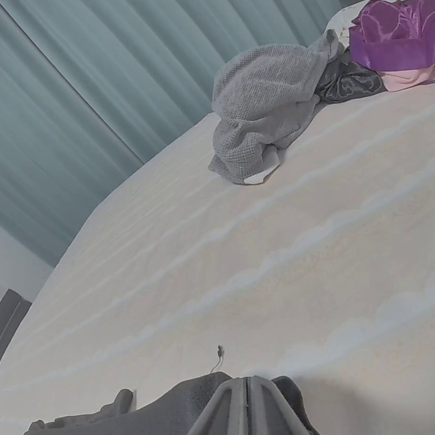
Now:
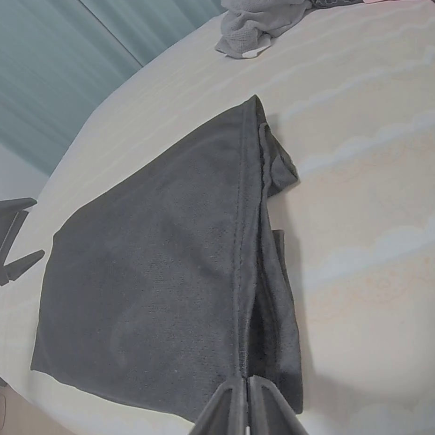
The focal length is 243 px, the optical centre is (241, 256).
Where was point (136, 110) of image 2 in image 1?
[125, 234]
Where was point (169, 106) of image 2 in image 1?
[157, 246]
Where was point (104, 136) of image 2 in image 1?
[93, 259]
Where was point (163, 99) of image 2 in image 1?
[152, 229]
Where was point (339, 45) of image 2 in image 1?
[391, 174]
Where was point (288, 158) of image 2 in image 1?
out of view
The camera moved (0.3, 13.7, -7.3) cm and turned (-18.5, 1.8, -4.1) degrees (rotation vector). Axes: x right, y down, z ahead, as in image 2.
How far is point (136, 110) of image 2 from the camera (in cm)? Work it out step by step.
In image 1: (125, 234)
Lens distortion: too large to triangulate
Depth ≈ 49.8 cm
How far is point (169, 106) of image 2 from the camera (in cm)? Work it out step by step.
In image 1: (157, 246)
Lens distortion: too large to triangulate
Depth ≈ 37.5 cm
